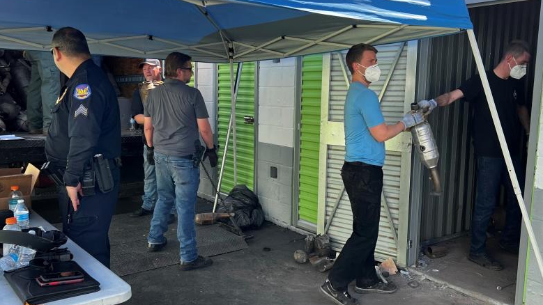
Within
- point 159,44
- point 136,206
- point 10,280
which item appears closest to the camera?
point 10,280

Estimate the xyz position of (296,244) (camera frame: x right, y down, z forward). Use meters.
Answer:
(0.28, 1.03, 5.31)

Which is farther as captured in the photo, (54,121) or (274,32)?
(274,32)

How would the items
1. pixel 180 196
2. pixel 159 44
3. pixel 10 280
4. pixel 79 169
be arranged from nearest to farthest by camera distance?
1. pixel 10 280
2. pixel 79 169
3. pixel 180 196
4. pixel 159 44

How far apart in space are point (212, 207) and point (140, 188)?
1.78 m

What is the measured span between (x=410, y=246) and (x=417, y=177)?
0.66 metres

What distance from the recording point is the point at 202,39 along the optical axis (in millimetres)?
5140

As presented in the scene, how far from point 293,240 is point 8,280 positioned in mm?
3660

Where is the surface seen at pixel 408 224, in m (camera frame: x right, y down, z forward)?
(1.27, 0.67, 4.40)

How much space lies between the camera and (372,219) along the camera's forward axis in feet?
12.2

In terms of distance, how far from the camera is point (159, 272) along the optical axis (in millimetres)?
4498

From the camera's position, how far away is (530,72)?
16.7ft

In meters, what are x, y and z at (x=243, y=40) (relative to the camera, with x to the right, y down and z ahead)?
(-0.30, -1.21, 5.13)

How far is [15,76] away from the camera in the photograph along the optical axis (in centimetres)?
844

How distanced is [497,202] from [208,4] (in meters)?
4.39

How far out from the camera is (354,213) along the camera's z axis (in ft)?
12.3

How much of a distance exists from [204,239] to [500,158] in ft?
10.5

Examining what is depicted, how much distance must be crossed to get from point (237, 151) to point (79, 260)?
4488mm

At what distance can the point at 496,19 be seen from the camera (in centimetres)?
498

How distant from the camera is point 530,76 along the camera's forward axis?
5.01m

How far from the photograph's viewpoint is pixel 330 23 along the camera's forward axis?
154 inches

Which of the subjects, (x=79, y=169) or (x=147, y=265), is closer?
(x=79, y=169)

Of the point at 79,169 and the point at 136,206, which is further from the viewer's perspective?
the point at 136,206
